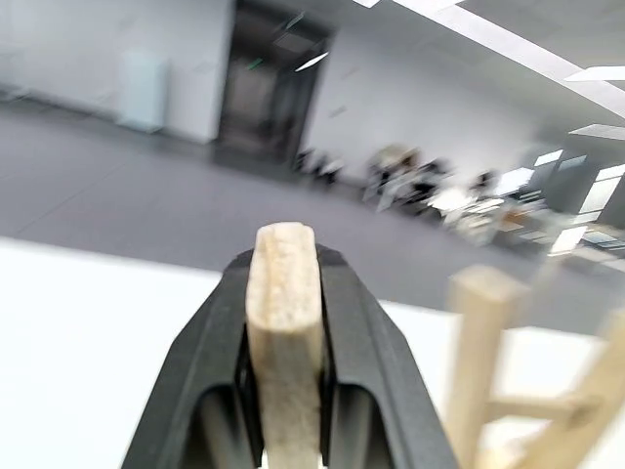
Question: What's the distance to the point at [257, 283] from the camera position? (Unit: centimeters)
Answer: Approximately 6.6 cm.

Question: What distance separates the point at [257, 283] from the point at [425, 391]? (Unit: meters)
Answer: The distance is about 0.039 m.

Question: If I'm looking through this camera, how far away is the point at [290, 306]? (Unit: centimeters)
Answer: I'd estimate 6.1 cm.

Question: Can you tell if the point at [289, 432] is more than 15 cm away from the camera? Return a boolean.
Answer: False

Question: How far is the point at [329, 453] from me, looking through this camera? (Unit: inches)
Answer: Close to 2.4 in.

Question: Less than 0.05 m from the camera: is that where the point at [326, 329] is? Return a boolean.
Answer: False

